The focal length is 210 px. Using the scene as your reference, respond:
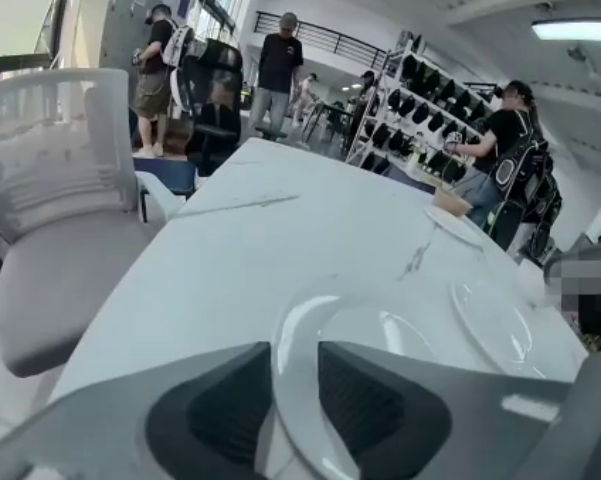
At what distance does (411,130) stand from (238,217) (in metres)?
2.81

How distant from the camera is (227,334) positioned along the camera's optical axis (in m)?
0.11

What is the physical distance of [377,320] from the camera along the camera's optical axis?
0.508ft

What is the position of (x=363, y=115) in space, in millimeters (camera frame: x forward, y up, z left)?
(2652, 1716, -879)

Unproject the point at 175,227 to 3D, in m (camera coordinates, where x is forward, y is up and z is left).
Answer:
(0.171, 0.011, 0.110)

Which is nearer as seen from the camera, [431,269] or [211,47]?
[431,269]

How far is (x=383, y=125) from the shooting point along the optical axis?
2203mm

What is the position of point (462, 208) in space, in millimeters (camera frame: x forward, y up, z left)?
(482, 80, -422)

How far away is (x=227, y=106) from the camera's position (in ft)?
4.02

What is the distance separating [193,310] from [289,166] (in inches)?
13.89

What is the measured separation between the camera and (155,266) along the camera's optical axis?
5.18 inches

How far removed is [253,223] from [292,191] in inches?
4.53

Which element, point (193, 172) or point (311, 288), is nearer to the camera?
point (311, 288)

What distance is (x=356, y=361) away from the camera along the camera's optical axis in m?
0.08

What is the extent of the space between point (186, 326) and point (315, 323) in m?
0.08

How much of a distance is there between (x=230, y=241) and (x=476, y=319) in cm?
26.8

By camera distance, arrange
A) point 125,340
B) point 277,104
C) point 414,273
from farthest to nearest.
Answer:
point 277,104 > point 414,273 > point 125,340

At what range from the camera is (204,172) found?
113.5 cm

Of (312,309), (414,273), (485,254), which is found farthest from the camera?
(485,254)

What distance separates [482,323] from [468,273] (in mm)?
110

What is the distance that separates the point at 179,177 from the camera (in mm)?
951

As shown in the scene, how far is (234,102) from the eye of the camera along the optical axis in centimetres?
127.1

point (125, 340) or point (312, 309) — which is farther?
point (312, 309)
